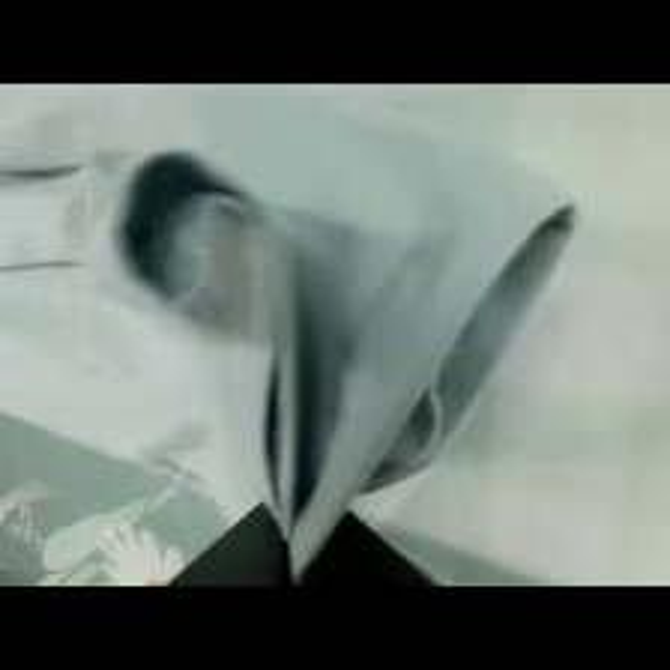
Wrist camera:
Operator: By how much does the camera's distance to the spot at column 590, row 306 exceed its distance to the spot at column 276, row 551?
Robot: 37 millimeters.
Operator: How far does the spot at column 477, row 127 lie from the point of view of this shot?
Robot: 189 millimeters.
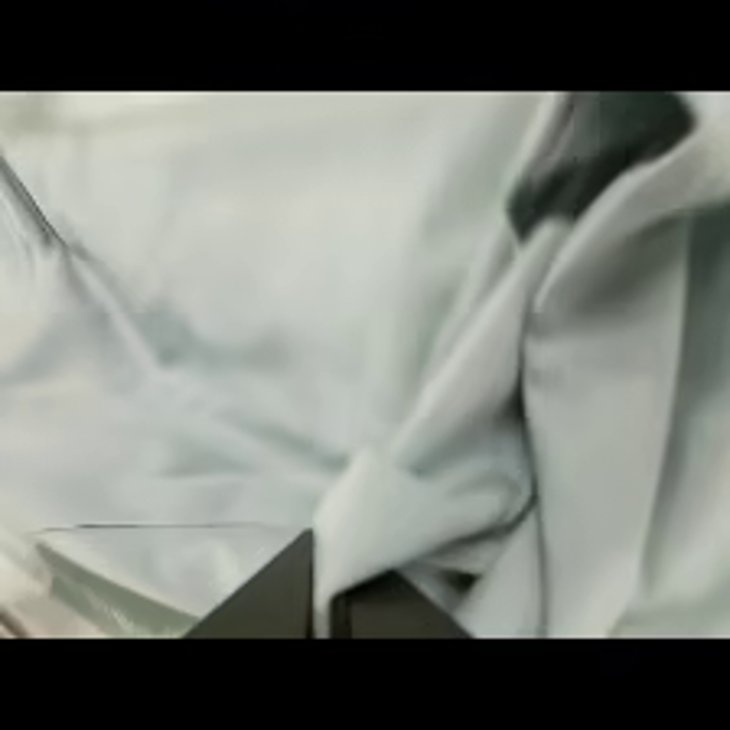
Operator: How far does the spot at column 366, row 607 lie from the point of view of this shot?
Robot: 145 millimeters.
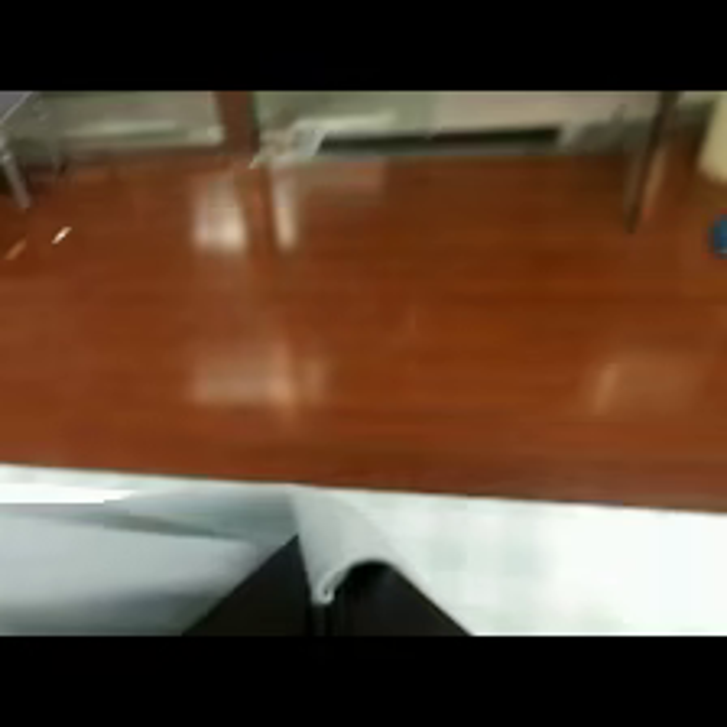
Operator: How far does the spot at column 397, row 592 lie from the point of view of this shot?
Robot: 150 millimeters.
